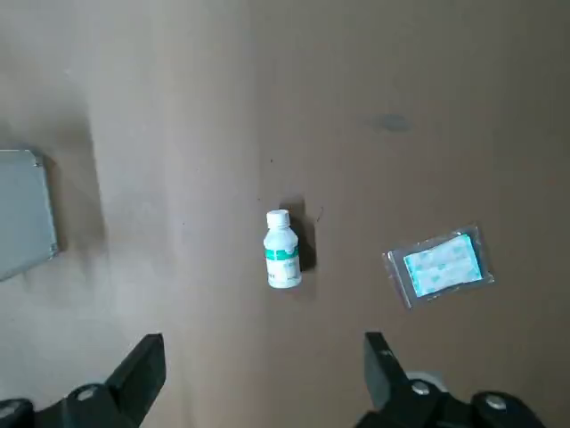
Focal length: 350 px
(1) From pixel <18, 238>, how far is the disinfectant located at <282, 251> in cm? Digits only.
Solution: 34
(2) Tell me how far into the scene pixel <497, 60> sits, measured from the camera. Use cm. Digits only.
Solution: 41
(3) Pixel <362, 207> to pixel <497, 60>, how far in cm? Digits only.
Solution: 24
